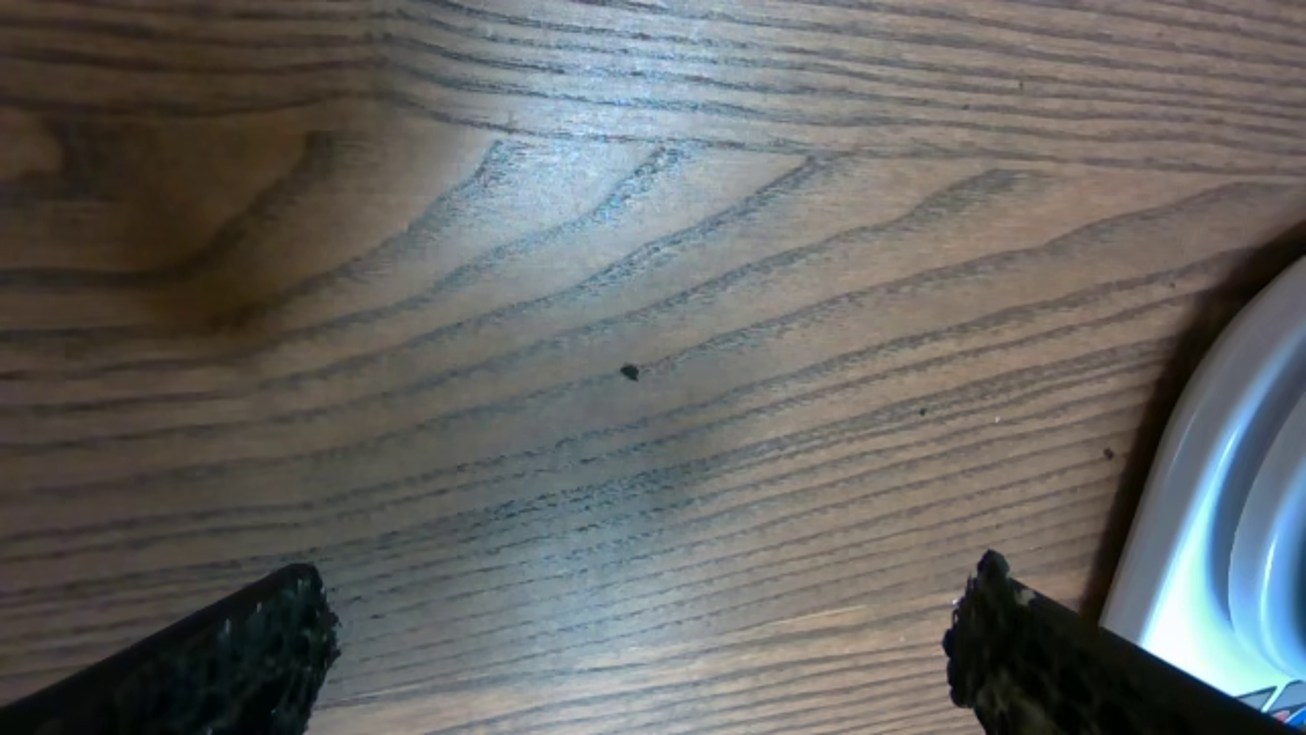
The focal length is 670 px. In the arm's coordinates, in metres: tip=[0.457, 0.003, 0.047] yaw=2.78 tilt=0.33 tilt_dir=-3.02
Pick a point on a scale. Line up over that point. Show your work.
Scale: pixel (1209, 589)
Where the gripper would land: (578, 452)
Gap right in the image ≈ 0.184 m
Gap up in the image ≈ -0.059 m
Image right, in the arm's axes = (cos(yaw), sin(yaw)) = (cos(2.78), sin(2.78)) = (-0.935, 0.354)
Image up, in the arm's axes = (-sin(yaw), cos(yaw)) = (-0.354, -0.935)
Move = gap right × image right + gap up × image up = 0.184 × (-0.935, 0.354) + (-0.059) × (-0.354, -0.935) = (-0.151, 0.120) m
Target = tip + move = (0.457, 0.003) + (-0.151, 0.120) = (0.306, 0.123) m
Length of the move = √((-0.151)² + 0.120²) = 0.193 m
Lined up before moving (within 0.02 m)? 0.193 ≥ 0.02, so no
